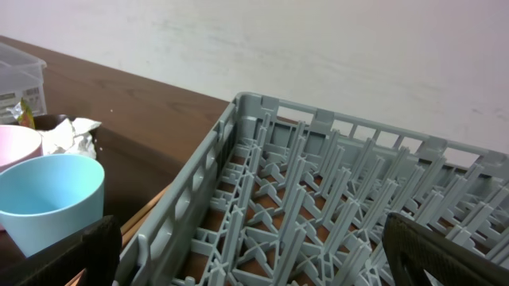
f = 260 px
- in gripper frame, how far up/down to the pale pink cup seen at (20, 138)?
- down: 0.032 metres
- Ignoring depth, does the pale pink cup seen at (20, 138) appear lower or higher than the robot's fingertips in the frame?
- higher
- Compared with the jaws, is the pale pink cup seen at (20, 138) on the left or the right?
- left
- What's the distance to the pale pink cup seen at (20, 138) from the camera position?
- 0.256 metres
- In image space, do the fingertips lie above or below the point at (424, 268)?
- above
